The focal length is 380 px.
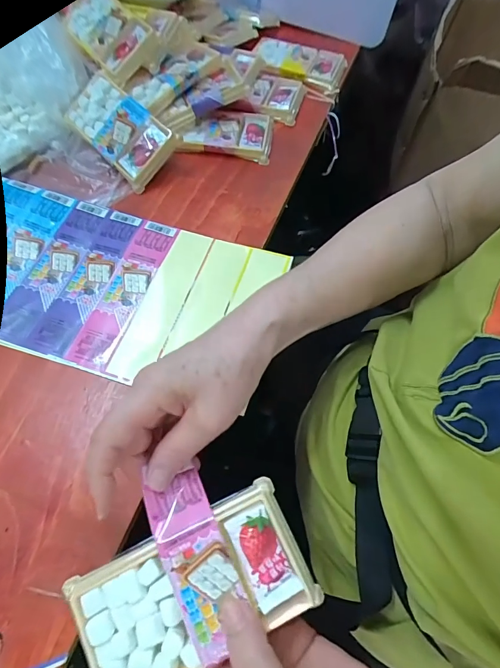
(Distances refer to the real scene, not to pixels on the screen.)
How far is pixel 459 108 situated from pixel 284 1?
0.342 metres

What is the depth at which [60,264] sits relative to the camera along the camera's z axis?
0.377 metres

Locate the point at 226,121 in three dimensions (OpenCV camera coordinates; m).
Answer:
(-0.029, -0.265, 0.467)

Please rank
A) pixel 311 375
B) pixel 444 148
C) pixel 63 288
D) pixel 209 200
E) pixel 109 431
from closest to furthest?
pixel 109 431, pixel 63 288, pixel 209 200, pixel 311 375, pixel 444 148

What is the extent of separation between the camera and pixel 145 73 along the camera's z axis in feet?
1.507

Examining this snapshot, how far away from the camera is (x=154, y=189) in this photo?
0.435 metres

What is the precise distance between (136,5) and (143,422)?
52.2 centimetres

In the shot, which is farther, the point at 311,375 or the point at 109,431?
the point at 311,375

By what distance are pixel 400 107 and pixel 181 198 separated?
3.375ft

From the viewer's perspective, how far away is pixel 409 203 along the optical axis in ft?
1.034

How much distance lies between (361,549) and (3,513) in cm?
26.9

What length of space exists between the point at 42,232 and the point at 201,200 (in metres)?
0.171

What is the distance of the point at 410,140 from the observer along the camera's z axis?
2.396 feet

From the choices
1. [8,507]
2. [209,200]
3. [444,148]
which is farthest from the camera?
[444,148]

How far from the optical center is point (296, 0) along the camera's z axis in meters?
0.594

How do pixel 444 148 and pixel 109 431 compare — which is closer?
pixel 109 431

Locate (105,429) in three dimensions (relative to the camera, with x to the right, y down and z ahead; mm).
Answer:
(-83, 55, 216)

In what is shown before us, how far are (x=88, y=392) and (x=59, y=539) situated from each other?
0.111 m

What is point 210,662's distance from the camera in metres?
0.210

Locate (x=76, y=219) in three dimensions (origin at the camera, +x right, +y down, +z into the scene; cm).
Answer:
(-18.7, -12.3, 40.3)

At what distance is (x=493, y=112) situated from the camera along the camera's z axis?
636mm

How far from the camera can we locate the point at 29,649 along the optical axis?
0.795 feet

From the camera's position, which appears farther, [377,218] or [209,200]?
[209,200]
